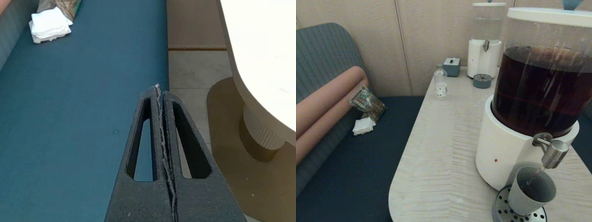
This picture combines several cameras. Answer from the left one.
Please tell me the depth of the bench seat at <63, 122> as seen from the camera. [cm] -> about 68.8 cm
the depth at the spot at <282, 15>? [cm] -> about 45.4 cm
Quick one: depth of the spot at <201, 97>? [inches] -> about 54.6 in
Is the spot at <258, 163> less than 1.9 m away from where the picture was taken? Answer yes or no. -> yes
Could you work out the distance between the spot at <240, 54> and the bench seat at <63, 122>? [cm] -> about 46.7 cm
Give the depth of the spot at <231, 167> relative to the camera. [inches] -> about 43.7 in
